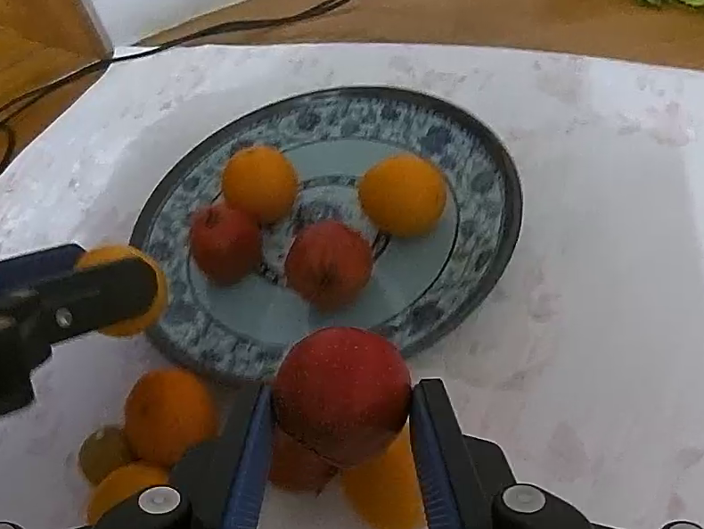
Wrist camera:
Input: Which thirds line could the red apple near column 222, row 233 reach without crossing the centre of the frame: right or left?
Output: Left.
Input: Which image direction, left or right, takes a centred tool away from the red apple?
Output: Right.
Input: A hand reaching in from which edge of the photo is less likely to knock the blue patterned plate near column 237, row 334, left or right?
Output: Right.
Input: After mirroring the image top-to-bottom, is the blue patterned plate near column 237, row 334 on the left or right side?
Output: Left.
